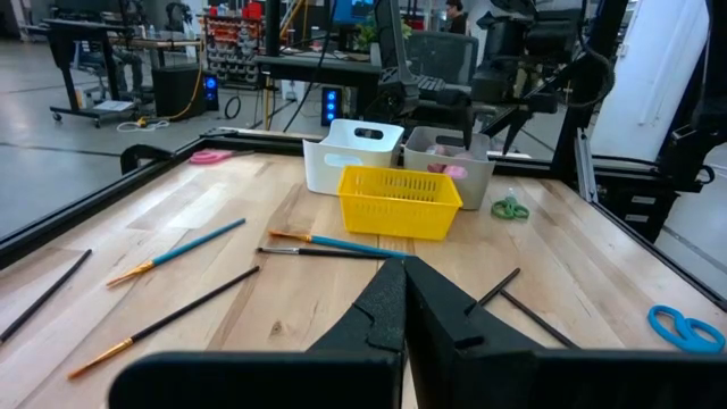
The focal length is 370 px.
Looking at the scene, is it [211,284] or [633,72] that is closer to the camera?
[211,284]

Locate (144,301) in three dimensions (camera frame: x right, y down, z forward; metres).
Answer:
(-0.194, 0.081, 0.319)

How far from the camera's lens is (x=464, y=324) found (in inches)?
2.58

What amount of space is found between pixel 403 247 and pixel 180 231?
0.266 metres

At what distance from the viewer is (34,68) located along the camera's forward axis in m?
4.721

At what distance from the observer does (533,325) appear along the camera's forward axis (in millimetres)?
330

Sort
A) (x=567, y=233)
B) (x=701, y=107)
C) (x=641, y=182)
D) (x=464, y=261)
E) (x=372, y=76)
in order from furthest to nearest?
(x=372, y=76) > (x=641, y=182) > (x=701, y=107) > (x=567, y=233) > (x=464, y=261)

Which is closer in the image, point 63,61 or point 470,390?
point 470,390

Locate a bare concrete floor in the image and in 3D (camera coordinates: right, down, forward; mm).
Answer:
(68, 135), at (-2521, -614, 3075)

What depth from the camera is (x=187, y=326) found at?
29.6 cm

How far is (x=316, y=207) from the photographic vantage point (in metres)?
0.522

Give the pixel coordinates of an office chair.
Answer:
(437,57)

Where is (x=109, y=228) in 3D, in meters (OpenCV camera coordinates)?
(-0.300, 0.024, 0.425)

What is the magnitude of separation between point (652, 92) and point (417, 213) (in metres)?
3.590

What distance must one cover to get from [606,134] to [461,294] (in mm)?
4084

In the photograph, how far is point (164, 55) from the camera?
372.8 centimetres

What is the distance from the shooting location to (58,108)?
137.83 inches

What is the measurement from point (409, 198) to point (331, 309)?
250 millimetres

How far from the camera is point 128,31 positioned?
335.3 cm
